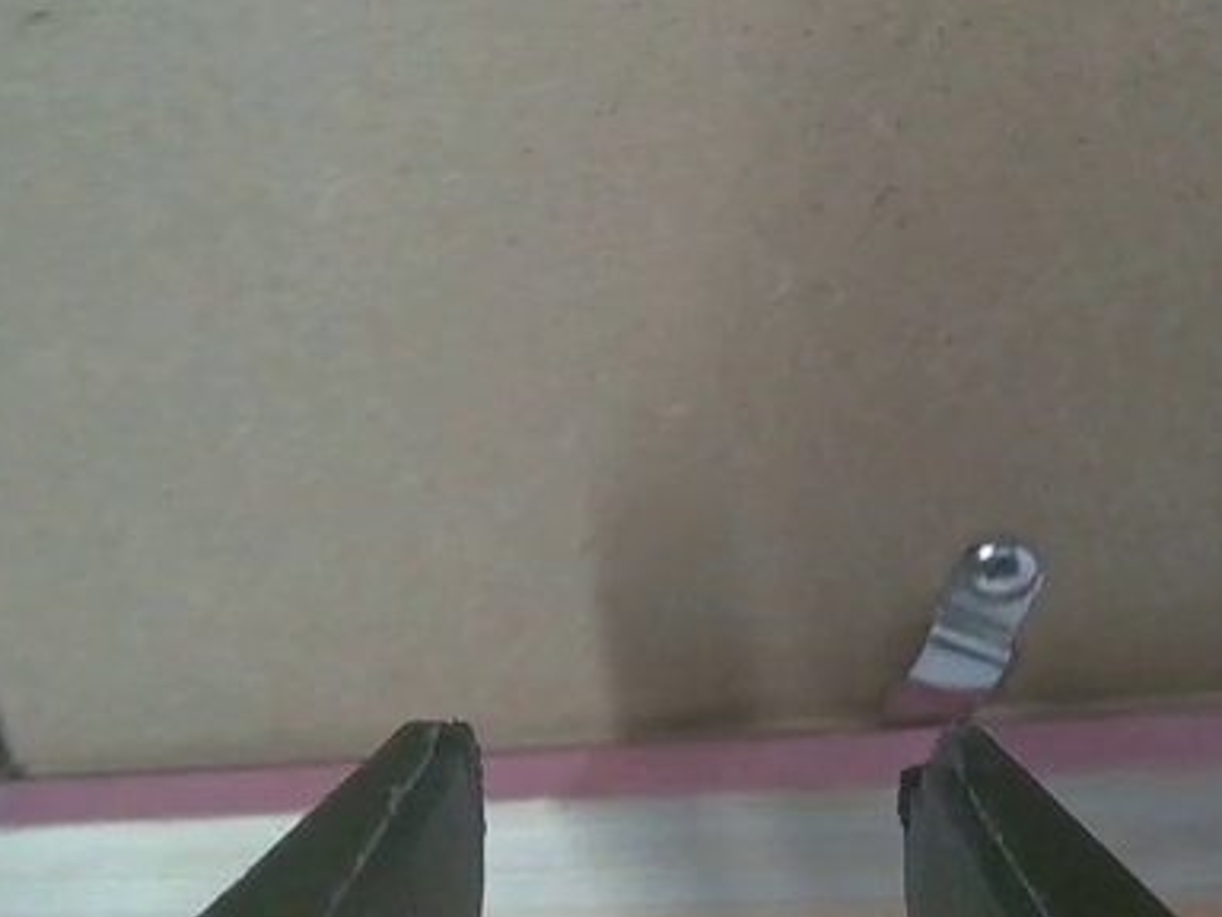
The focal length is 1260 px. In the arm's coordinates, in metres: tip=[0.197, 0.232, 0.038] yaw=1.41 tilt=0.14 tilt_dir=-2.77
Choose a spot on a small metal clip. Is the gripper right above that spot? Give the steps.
Small metal clip: pixel (981, 619)
Where the gripper would land: (716, 619)
Gap right in the picture ~ 0.025 m
Gap up in the picture ~ 0.004 m
Picture right, in the arm's axes = (cos(yaw), sin(yaw)) = (cos(1.41), sin(1.41)) = (0.160, 0.987)
Picture up, in the arm's axes = (-sin(yaw), cos(yaw)) = (-0.987, 0.160)
Move = gap right * picture right + gap up * picture up = 0.025 * (0.160, 0.987) + 0.004 * (-0.987, 0.160) = (0.000, 0.025) m
New position = tip + move = (0.197, 0.232) + (0.000, 0.025) = (0.197, 0.257) m
Distance to move = sqrt(0.000**2 + 0.025**2) = 0.025 m
Lined up (within 0.02 m)? 0.025 >= 0.02, so no
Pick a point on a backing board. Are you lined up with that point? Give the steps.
Backing board: pixel (698, 71)
Where the gripper would land: (716, 619)
Gap right in the picture ~ -0.001 m
Gap up in the picture ~ 0.051 m
Picture right, in the arm's axes = (cos(yaw), sin(yaw)) = (cos(1.41), sin(1.41)) = (0.160, 0.987)
Picture up, in the arm's axes = (-sin(yaw), cos(yaw)) = (-0.987, 0.160)
Move = gap right * picture right + gap up * picture up = -0.001 * (0.160, 0.987) + 0.051 * (-0.987, 0.160) = (-0.050, 0.007) m
New position = tip + move = (0.197, 0.232) + (-0.050, 0.007) = (0.147, 0.239) m
Distance to move = sqrt((-0.050)**2 + 0.007**2) = 0.050 m
Lined up (within 0.02 m)? 0.050 >= 0.02, so no
